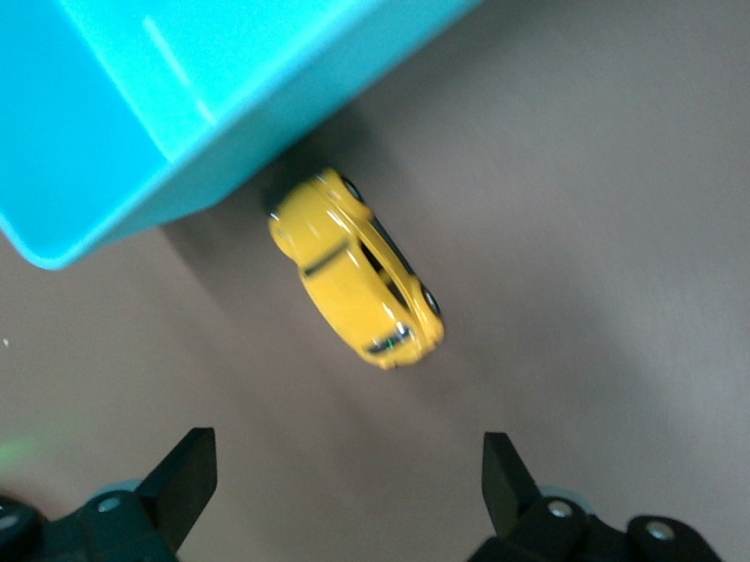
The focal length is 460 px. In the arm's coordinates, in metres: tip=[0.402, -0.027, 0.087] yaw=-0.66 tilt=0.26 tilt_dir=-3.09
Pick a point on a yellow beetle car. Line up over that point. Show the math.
Yellow beetle car: at (360, 281)
Spot straight below the gripper: (387, 370)
Error right in the picture ≈ -0.009 m
Error up in the picture ≈ 0.050 m
Picture right, in the arm's axes = (cos(yaw), sin(yaw)) = (cos(-0.66), sin(-0.66)) = (0.790, -0.613)
Picture up, in the arm's axes = (-sin(yaw), cos(yaw)) = (0.613, 0.790)
Move = error right · picture right + error up · picture up = -0.009 · (0.790, -0.613) + 0.050 · (0.613, 0.790) = (0.024, 0.045) m
Target = tip + move = (0.402, -0.027) + (0.024, 0.045) = (0.426, 0.018) m
Distance to move = √(0.024² + 0.045²) = 0.051 m
Lined up before moving (within 0.02 m)? 0.051 ≥ 0.02, so no
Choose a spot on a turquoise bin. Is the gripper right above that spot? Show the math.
Turquoise bin: at (144, 105)
Spot straight below the gripper: (387, 370)
Error right in the picture ≈ -0.131 m
Error up in the picture ≈ 0.136 m
Picture right, in the arm's axes = (cos(yaw), sin(yaw)) = (cos(-0.66), sin(-0.66)) = (0.790, -0.613)
Picture up, in the arm's axes = (-sin(yaw), cos(yaw)) = (0.613, 0.790)
Move = error right · picture right + error up · picture up = -0.131 · (0.790, -0.613) + 0.136 · (0.613, 0.790) = (-0.020, 0.188) m
Target = tip + move = (0.402, -0.027) + (-0.020, 0.188) = (0.382, 0.161) m
Distance to move = √((-0.020)² + 0.188²) = 0.189 m
Lined up (within 0.02 m)? 0.189 ≥ 0.02, so no
